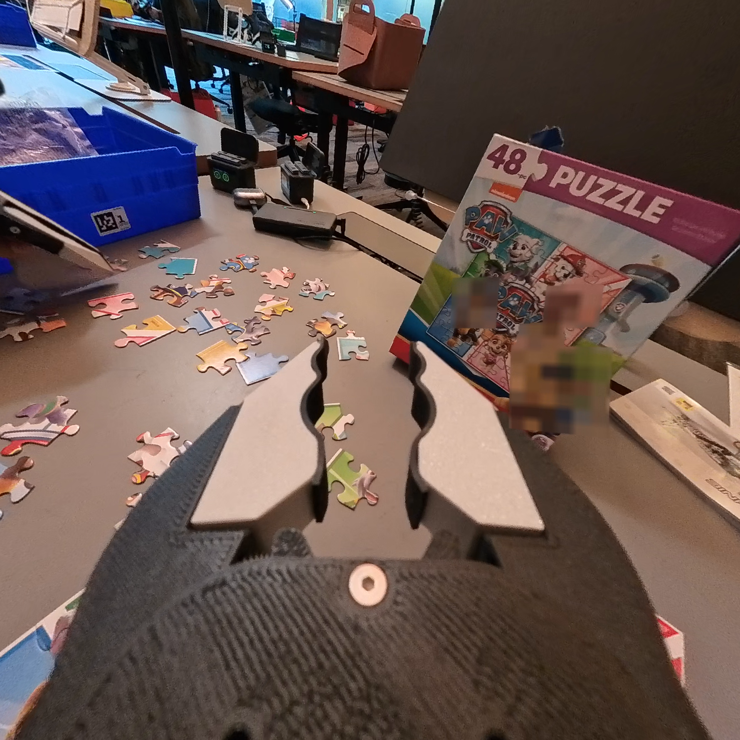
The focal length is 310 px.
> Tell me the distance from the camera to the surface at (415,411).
It's roughly 114 mm from the lens.
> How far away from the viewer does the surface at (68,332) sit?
Approximately 308 mm.
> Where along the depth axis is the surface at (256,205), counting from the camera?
Close to 566 mm.
